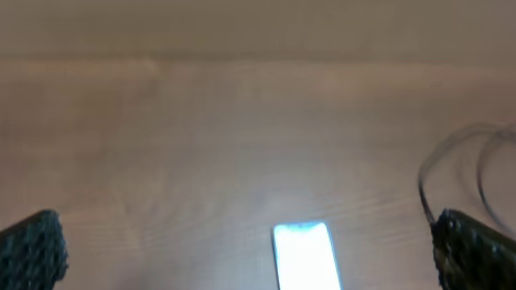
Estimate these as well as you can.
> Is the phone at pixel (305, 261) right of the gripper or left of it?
Right.
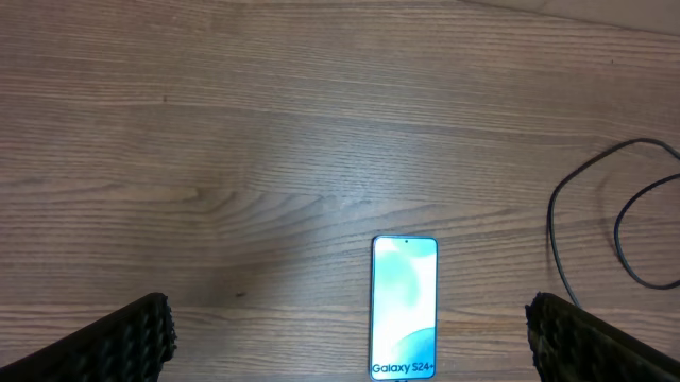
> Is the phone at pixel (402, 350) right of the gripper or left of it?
Right.
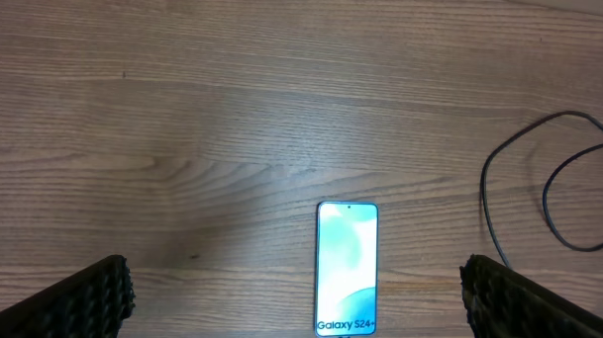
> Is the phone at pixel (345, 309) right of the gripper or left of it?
Right.
